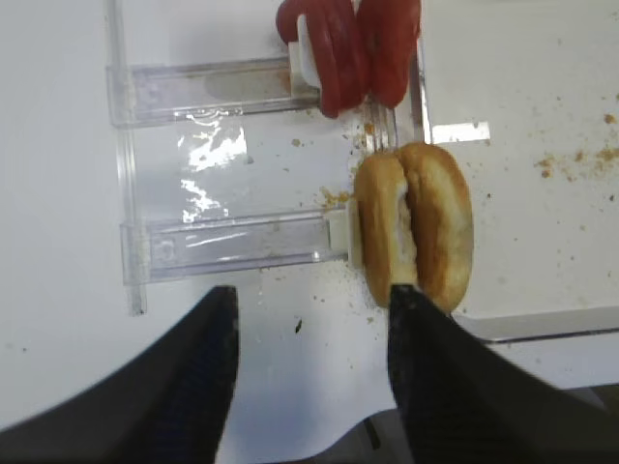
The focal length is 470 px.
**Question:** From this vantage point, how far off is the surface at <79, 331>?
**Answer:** The camera is 12.1 inches from the surface at <79, 331>.

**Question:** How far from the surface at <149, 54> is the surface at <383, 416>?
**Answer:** Just about 11.2 inches.

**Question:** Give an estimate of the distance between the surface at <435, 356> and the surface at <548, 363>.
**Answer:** The distance is about 10.9 inches.

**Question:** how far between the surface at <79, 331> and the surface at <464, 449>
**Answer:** It comes to 11.7 inches.

